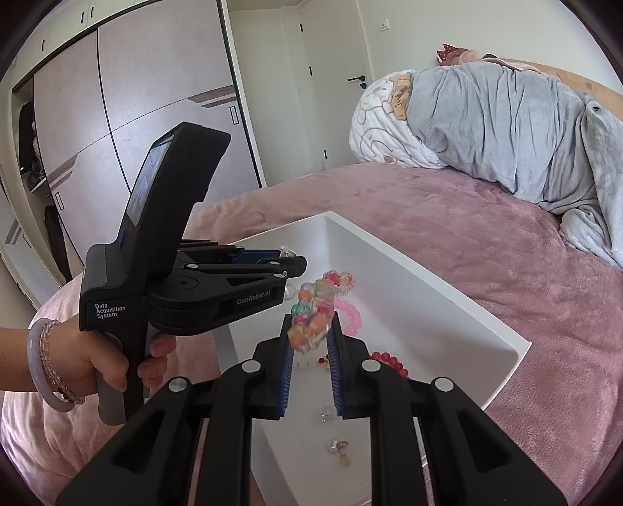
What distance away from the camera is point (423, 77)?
0.56m

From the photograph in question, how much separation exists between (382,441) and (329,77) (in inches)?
93.33

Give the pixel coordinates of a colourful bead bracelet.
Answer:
(315, 311)

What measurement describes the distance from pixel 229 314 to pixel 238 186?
5.506ft

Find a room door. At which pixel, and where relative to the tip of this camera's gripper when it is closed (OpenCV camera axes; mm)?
(343, 78), offset (268, -1563, 1460)

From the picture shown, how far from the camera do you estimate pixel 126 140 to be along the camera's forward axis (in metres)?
1.06

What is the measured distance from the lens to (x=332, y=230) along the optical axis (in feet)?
1.02

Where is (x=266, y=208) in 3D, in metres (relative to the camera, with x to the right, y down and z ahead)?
(-0.103, -0.115, 0.530)

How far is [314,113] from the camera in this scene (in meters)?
2.16

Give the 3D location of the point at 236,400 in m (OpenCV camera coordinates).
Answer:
(-0.023, 0.043, 0.060)

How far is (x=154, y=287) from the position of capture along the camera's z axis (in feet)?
0.30

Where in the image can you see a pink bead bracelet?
(352, 313)

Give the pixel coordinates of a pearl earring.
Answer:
[338,448]

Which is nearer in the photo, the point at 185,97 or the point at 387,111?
the point at 387,111

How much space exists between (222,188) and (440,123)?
1440mm

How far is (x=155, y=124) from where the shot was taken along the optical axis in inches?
44.37

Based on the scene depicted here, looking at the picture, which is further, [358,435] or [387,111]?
[387,111]

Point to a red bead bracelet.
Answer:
(391, 362)

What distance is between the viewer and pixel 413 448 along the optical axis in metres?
0.04

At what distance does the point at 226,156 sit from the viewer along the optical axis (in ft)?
4.86

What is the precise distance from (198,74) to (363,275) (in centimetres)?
169.6
